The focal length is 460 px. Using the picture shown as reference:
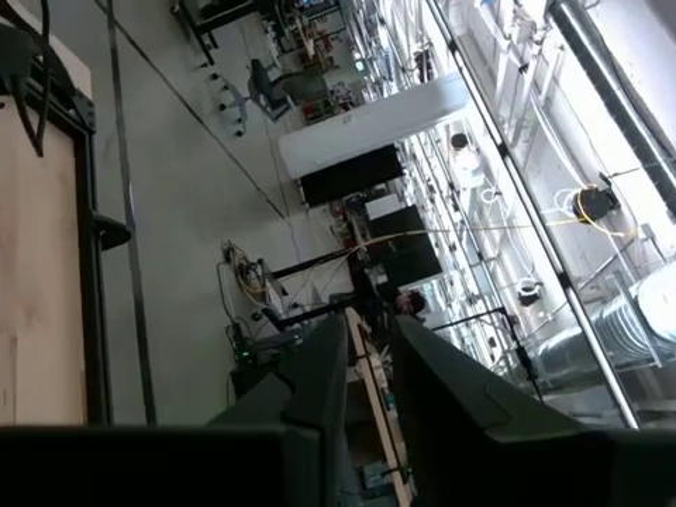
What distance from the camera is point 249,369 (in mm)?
3058

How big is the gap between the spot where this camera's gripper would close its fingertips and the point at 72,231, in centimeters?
61.3

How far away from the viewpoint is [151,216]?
2713 mm

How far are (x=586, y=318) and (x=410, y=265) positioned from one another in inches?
63.00

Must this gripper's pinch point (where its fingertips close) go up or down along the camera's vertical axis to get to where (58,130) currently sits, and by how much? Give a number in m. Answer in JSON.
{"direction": "up", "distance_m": 0.195}

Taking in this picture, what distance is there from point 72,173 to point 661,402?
15.505 ft

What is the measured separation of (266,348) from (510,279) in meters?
3.28

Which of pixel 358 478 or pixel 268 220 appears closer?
pixel 358 478

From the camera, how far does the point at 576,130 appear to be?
3.98 m

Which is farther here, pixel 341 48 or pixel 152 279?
pixel 341 48

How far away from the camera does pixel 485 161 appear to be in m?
5.46

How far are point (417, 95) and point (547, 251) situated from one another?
7.253ft

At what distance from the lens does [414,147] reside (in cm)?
582.5

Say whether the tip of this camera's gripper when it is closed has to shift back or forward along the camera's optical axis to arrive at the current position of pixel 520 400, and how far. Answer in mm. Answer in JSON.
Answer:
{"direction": "back", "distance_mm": 43}

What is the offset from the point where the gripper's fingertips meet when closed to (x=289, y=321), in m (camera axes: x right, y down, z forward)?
(-0.402, 0.532, 3.575)

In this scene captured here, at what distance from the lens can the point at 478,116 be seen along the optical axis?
5356mm

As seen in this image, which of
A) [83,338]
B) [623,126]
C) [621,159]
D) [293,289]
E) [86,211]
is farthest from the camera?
[293,289]

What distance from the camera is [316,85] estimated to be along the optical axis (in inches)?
205.47

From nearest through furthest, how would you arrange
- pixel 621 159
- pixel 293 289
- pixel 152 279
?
1. pixel 152 279
2. pixel 621 159
3. pixel 293 289

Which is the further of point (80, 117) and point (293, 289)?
point (293, 289)

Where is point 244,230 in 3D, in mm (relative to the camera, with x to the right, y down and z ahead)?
(-885, -218, 4291)

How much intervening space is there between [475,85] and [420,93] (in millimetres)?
586

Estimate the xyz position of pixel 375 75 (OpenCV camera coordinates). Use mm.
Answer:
(454, -2193, 5650)

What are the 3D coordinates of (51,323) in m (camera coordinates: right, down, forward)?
(-0.329, 0.080, 0.512)

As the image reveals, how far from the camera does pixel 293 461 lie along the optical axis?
1.52 inches

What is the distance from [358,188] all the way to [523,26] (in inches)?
87.51

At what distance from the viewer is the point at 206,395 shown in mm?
2648
